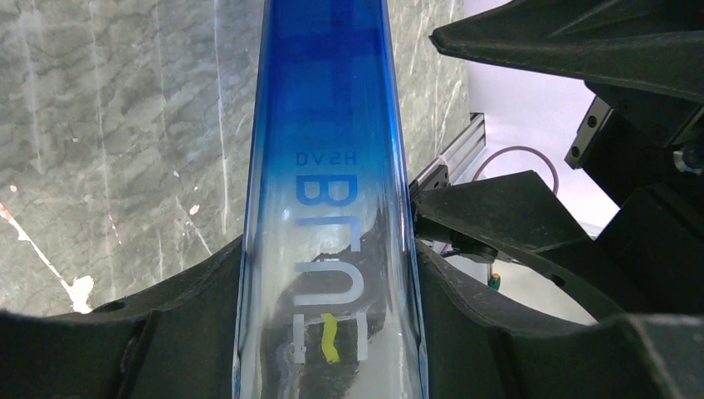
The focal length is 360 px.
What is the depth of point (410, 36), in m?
0.442
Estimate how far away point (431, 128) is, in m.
0.525
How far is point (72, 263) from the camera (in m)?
0.201
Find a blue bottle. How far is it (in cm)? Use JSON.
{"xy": [330, 345], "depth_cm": 10.5}
